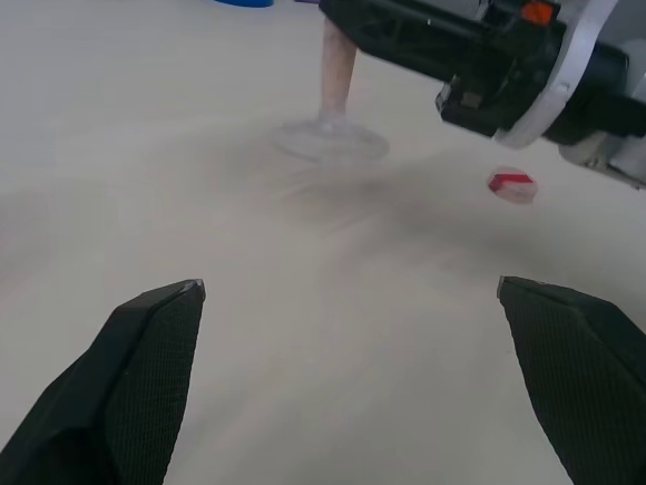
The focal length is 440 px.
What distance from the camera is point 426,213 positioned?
32.0 centimetres

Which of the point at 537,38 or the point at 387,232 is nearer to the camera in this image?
the point at 537,38

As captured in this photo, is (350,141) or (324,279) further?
(350,141)

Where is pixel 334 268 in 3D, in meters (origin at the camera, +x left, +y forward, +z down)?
(-0.007, 0.255, 0.015)

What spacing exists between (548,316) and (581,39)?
171mm

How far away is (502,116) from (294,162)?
0.519 feet

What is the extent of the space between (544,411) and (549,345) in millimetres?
13

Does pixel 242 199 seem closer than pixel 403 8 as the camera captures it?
No

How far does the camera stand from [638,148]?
218mm

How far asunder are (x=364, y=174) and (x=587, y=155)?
153 mm

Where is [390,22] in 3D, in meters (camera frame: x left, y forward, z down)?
(-0.031, 0.206, -0.102)

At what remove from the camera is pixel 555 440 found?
0.260ft

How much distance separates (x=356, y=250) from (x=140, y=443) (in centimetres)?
21.2

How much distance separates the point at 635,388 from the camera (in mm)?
60

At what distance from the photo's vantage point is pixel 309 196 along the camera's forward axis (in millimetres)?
305

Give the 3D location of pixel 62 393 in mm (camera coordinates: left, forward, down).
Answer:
(36, 59, 21)

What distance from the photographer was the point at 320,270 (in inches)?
9.86

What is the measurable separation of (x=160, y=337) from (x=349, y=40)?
0.192 meters

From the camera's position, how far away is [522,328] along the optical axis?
0.305ft

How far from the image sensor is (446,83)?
0.222m

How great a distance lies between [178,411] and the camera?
8.4cm

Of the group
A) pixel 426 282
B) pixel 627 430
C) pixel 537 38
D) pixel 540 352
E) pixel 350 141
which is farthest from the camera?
pixel 350 141

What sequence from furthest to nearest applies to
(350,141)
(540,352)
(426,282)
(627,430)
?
(350,141), (426,282), (540,352), (627,430)
